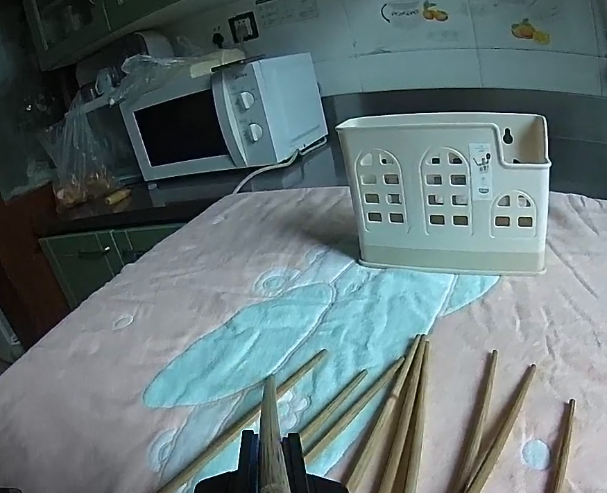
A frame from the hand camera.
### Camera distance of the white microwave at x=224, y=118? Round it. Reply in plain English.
Looking through the camera, the white microwave at x=224, y=118 is about 36 inches away.

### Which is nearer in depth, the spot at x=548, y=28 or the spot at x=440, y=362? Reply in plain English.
In the comparison between the spot at x=548, y=28 and the spot at x=440, y=362, the closer to the camera is the spot at x=440, y=362.

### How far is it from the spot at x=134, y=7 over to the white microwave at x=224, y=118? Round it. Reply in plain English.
A straight line from the spot at x=134, y=7 to the white microwave at x=224, y=118 would be 17 inches long.

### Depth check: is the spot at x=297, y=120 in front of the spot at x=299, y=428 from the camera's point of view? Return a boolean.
False

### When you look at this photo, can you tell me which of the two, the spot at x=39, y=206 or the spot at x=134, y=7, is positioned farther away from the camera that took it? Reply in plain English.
Of the spot at x=39, y=206 and the spot at x=134, y=7, the one sitting further away is the spot at x=39, y=206.

